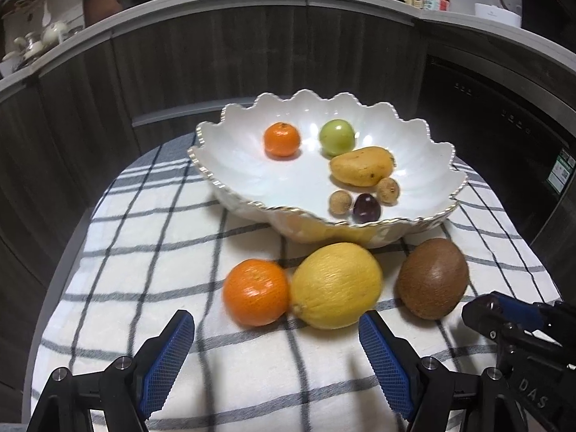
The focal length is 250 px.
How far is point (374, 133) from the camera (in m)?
0.307
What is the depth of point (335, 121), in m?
0.274
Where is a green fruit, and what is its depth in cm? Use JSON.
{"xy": [336, 133], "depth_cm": 27.2}
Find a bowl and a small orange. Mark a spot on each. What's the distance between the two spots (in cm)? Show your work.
Bowl: pixel (284, 193), depth ≈ 25.6 cm
Small orange: pixel (255, 286), depth ≈ 15.1 cm
Difference in the image plane ≈ 8.2 cm
Depth difference = 25.6 - 15.1 = 10.5 cm
Distance = sqrt(difference in the image plane^2 + depth difference^2) = sqrt(8.2^2 + 10.5^2) = 13.3 cm
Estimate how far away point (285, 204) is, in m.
0.244
